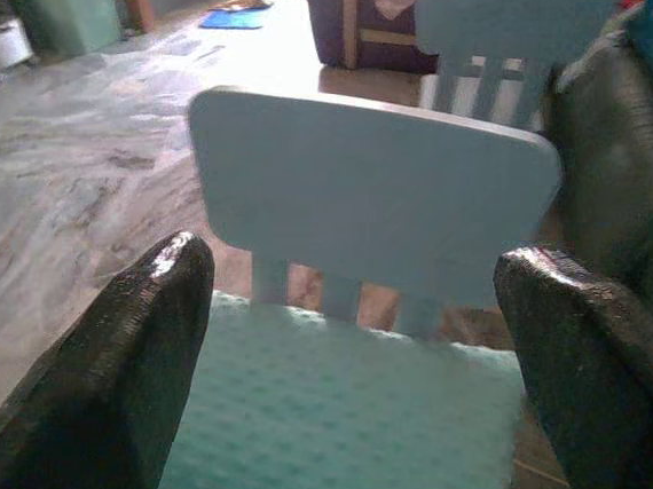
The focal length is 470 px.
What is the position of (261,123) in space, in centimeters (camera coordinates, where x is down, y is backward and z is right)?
(-12.4, -47.4, -6.6)

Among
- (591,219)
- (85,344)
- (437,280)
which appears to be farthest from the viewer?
(591,219)

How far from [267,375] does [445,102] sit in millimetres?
849

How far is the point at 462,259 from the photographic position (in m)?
0.474

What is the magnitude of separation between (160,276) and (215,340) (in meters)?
0.421

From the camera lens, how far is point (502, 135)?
406mm

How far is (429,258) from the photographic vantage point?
1.596ft

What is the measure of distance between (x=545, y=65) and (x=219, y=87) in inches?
30.50

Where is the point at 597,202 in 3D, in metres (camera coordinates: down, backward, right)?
(-0.077, -0.848, 0.487)

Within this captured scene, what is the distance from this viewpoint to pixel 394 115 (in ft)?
1.402

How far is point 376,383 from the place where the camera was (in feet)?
1.437

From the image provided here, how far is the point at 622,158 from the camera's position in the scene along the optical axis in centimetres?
82.2

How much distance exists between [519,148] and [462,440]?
10.04 inches

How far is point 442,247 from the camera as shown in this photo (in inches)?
18.73

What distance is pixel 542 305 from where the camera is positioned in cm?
8.3

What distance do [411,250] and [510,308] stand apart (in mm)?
394

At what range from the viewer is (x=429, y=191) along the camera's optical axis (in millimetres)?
450

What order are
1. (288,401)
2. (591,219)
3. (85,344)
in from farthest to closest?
1. (591,219)
2. (288,401)
3. (85,344)

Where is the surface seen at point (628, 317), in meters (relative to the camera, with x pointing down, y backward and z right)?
(0.011, -0.069, 0.044)

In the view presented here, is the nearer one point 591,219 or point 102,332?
point 102,332

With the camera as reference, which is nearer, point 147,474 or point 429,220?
point 147,474

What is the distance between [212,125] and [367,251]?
0.212 meters

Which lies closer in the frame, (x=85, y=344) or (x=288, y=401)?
(x=85, y=344)
